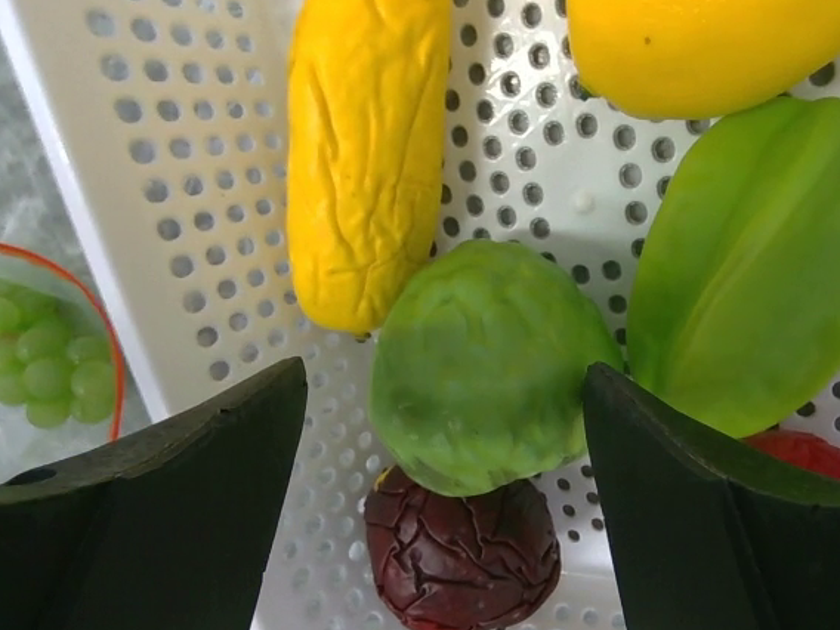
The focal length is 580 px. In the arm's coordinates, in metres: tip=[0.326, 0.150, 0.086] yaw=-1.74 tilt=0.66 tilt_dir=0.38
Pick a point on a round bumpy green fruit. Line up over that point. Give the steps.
Round bumpy green fruit: pixel (490, 339)
Spot straight below the gripper: (440, 375)
Gap right in the picture ≈ 0.012 m
Gap up in the picture ≈ 0.009 m
Picture right, in the arm's axes = (cos(yaw), sin(yaw)) = (cos(-1.74), sin(-1.74)) = (-0.168, -0.986)
Picture up, in the arm's axes = (-sin(yaw), cos(yaw)) = (0.986, -0.168)
Move = gap right × picture right + gap up × picture up = 0.012 × (-0.168, -0.986) + 0.009 × (0.986, -0.168) = (0.007, -0.013) m
New position = tip + move = (0.326, 0.150) + (0.007, -0.013) = (0.333, 0.137) m
Length of the move = √(0.007² + (-0.013)²) = 0.015 m
Already lined up (within 0.02 m)? 0.015 < 0.02, so yes
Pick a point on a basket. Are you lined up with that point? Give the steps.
Basket: pixel (148, 53)
Spot straight below the gripper: (440, 375)
Gap right in the picture ≈ -0.098 m
Gap up in the picture ≈ 0.081 m
Picture right, in the arm's axes = (cos(yaw), sin(yaw)) = (cos(-1.74), sin(-1.74)) = (-0.168, -0.986)
Picture up, in the arm's axes = (-sin(yaw), cos(yaw)) = (0.986, -0.168)
Move = gap right × picture right + gap up × picture up = -0.098 × (-0.168, -0.986) + 0.081 × (0.986, -0.168) = (0.096, 0.083) m
New position = tip + move = (0.326, 0.150) + (0.096, 0.083) = (0.422, 0.233) m
Length of the move = √(0.096² + 0.083²) = 0.127 m
Lined up (within 0.02 m)? 0.127 ≥ 0.02, so no
